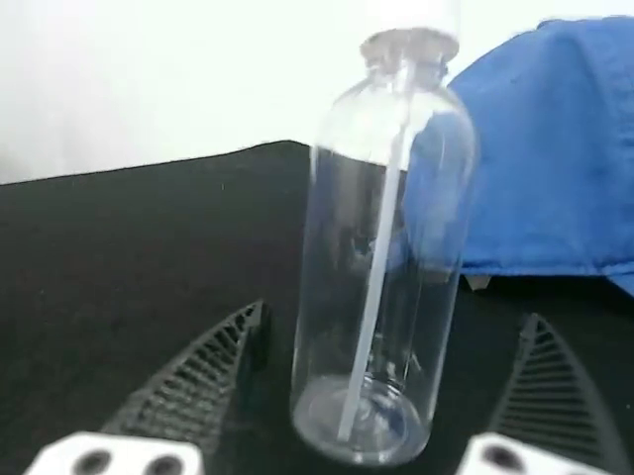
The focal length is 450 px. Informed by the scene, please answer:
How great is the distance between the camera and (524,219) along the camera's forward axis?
0.176 metres

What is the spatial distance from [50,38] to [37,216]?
83.5 centimetres

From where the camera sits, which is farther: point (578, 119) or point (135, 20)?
point (135, 20)

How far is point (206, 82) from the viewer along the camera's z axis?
2.021ft

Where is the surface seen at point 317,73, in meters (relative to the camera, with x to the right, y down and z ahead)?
(0.007, -0.168, 0.475)

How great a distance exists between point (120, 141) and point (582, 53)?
0.828 m

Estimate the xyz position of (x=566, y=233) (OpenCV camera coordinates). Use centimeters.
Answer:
(9.7, 0.0, 17.3)

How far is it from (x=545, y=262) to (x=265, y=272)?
12.1 centimetres

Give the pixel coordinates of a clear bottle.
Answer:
[381, 297]

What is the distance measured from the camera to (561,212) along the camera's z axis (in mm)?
173

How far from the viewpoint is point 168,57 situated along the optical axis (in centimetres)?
66.2

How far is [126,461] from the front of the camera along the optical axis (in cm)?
7.2

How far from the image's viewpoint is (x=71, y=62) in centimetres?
89.6

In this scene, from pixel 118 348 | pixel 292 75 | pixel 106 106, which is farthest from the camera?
pixel 106 106

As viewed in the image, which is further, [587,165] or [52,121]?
[52,121]

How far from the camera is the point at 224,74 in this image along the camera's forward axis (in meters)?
0.585

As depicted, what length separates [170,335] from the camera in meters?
0.176

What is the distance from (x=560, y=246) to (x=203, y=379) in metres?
0.144
